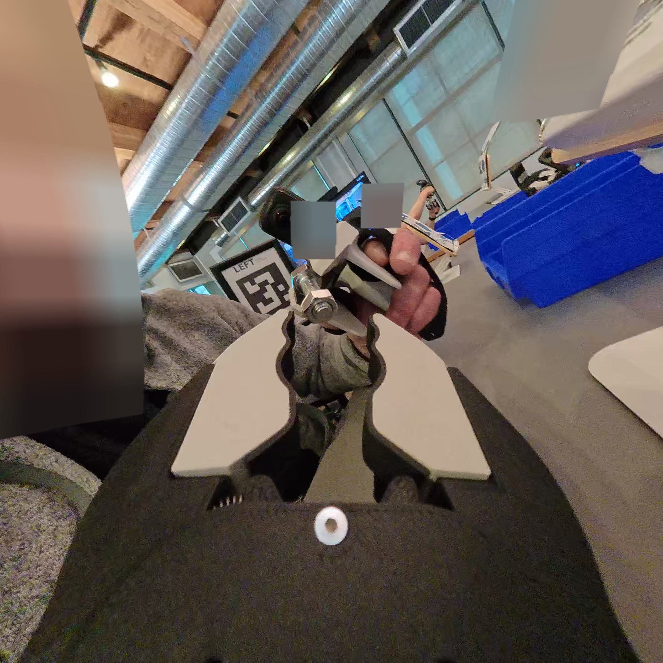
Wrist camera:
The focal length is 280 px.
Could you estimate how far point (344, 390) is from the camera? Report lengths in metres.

0.49 meters

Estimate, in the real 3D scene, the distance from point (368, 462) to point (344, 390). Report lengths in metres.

0.42 meters

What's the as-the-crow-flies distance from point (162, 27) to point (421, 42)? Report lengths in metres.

2.94 meters

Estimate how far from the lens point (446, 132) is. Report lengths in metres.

4.31 meters

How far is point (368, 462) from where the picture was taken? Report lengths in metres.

0.08 meters

